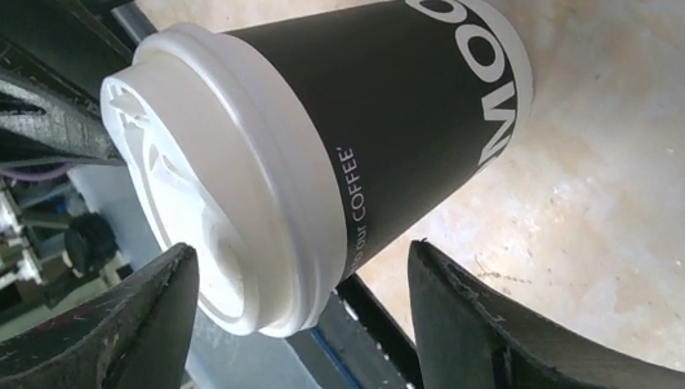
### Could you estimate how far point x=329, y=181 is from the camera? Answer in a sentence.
The z-distance from the camera to point x=329, y=181 is 12.9cm.

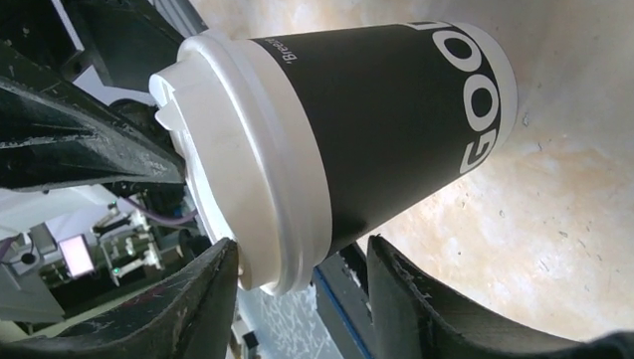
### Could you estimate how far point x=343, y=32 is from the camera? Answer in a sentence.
The z-distance from the camera to point x=343, y=32 is 14.7cm.

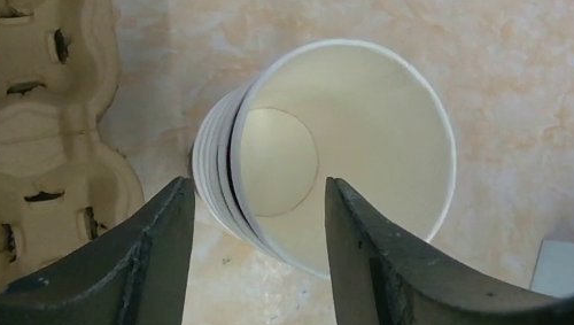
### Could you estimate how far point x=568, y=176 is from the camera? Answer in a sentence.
The z-distance from the camera to point x=568, y=176 is 48.1cm.

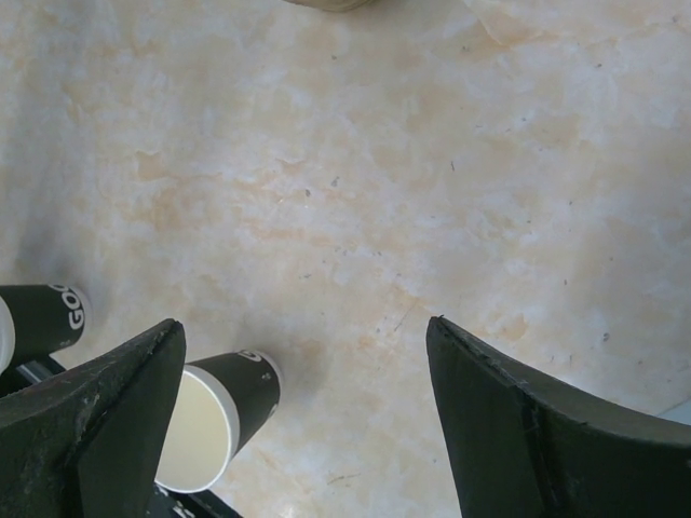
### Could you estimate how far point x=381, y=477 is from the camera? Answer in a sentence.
The z-distance from the camera to point x=381, y=477 is 37.9cm.

